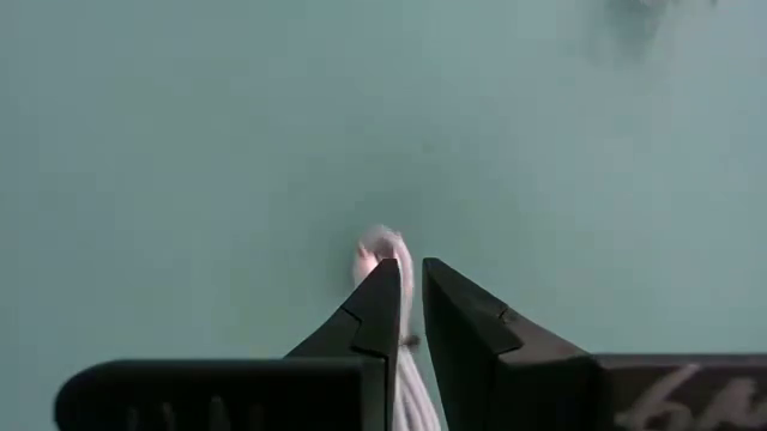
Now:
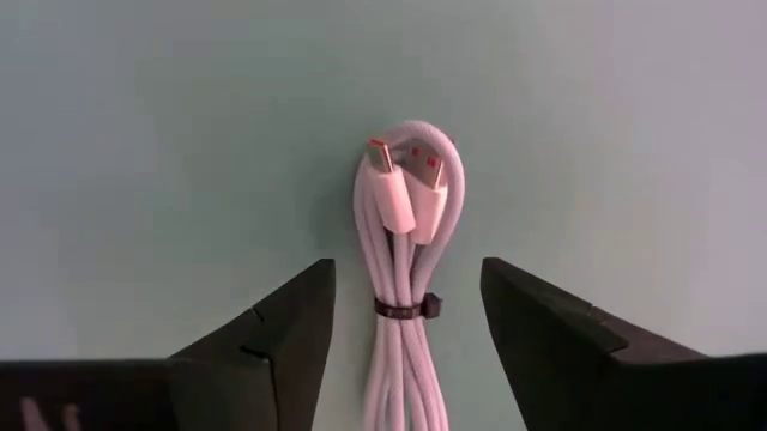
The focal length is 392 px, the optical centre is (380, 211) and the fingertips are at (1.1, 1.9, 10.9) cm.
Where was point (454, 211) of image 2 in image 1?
[408, 274]
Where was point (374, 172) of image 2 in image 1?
[361, 259]
